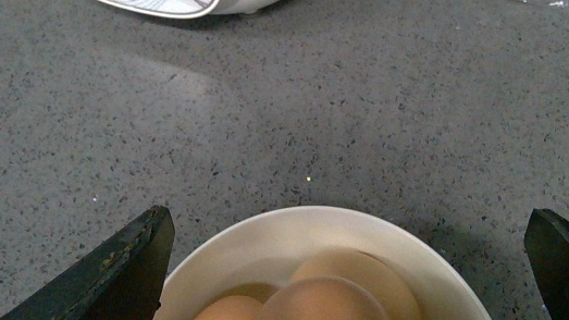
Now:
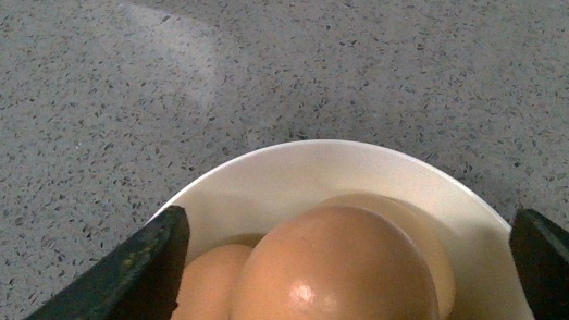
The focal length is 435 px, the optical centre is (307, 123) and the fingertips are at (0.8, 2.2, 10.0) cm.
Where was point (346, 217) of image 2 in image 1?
[331, 290]
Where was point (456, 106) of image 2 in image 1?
[432, 163]
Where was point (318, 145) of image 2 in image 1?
[307, 210]
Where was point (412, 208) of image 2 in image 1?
[389, 266]
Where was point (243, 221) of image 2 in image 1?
[242, 273]
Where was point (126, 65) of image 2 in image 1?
[138, 121]
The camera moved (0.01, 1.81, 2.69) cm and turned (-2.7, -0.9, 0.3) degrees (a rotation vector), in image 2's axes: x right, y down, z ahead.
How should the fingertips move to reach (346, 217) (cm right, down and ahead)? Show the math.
In image 1: (331, 290)
Lens distortion: small
Without the rotation = (331, 290) rotated by (2.7, 0.9, -0.3) degrees = (338, 267)
Parallax in y = 267 − 217 = 50 px
Pixels from centre = 267 − 123 = 144 px
Depth = (focal length × move down − pixels from centre × move ahead) / parallax = (435 × 1.81 − 144 × 2.69) / 50 = (787.35 − 387.36) / 50 = 399.99 / 50 = 8.0 cm
Right of the camera = (x − centre x) × depth / focal length = (346 − 307) × 8.0 / 435 = 0.7 cm
Down from the camera = (y − centre y) × depth / focal length = (217 − 123) × 8.0 / 435 = 1.7 cm
From the fingertips = (right, down, depth) − fingertips = (0.7, 1.7, 8.0) − (0.8, 2.2, 10.0) = (-0.1, -0.5, -2.0) cm
Is that point where the fingertips would close? maybe
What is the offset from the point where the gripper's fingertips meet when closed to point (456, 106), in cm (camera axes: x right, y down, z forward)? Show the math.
In image 1: (432, 163)
Lens distortion: small
Without the rotation = (432, 163) rotated by (2.7, 0.9, -0.3) degrees = (439, 142)
Parallax in y = 142 − 106 = 36 px
Pixels from centre = 142 − 123 = 19 px
Depth = (focal length × move down − pixels from centre × move ahead) / parallax = (435 × 1.81 − 19 × 2.69) / 36 = (787.35 − 51.11) / 36 = 736.24 / 36 = 20.5 cm
Right of the camera = (x − centre x) × depth / focal length = (456 − 307) × 20.5 / 435 = 7.0 cm
Down from the camera = (y − centre y) × depth / focal length = (106 − 123) × 20.5 / 435 = -0.8 cm
From the fingertips = (right, down, depth) − fingertips = (7.0, -0.8, 20.5) − (0.8, 2.2, 10.0) = (6.2, -3.0, 10.5) cm
Is that point where the fingertips would close? no
